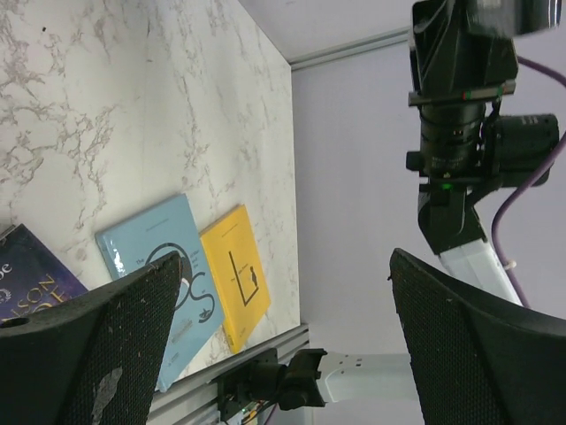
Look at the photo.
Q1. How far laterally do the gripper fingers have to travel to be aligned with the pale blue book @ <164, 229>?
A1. left by 160 mm

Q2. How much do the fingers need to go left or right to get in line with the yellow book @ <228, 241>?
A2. left by 98 mm

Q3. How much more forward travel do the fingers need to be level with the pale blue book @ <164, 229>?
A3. 191 mm

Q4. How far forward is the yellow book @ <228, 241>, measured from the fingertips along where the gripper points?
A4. 256 mm

